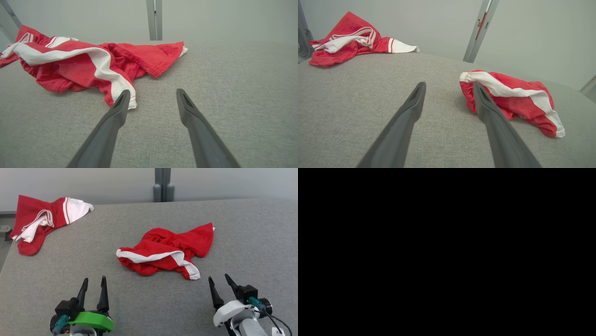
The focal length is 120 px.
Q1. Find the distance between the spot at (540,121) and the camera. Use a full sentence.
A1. The spot at (540,121) appears at a camera distance of 0.239 m.

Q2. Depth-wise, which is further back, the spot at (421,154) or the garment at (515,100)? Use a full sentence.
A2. In terms of distance to the camera, between the spot at (421,154) and the garment at (515,100) the larger belongs to the garment at (515,100).

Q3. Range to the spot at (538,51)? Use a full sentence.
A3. The camera depth at the spot at (538,51) is 0.729 m.

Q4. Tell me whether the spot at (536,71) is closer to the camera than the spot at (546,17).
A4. no

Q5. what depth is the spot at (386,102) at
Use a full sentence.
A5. The range from the camera to the spot at (386,102) is 0.212 m.

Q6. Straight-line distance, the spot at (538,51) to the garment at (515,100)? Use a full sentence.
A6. The vector from the spot at (538,51) to the garment at (515,100) has a length of 0.717 m.

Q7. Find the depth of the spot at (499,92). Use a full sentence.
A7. From where the picture was taken, the spot at (499,92) is about 0.193 m away.

